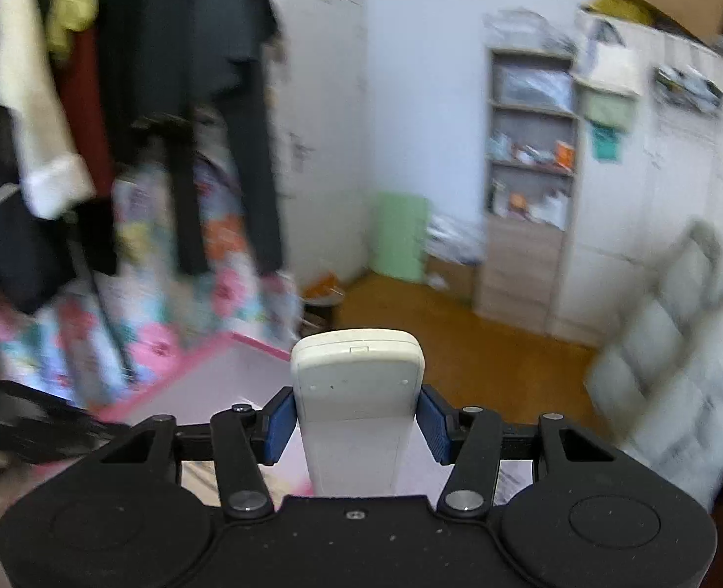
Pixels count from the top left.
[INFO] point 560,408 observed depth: 1.39m
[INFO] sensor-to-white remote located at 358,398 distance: 0.12m
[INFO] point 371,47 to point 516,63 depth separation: 0.54m
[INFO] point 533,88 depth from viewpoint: 1.48m
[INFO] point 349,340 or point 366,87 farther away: point 366,87
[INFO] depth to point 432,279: 2.36m
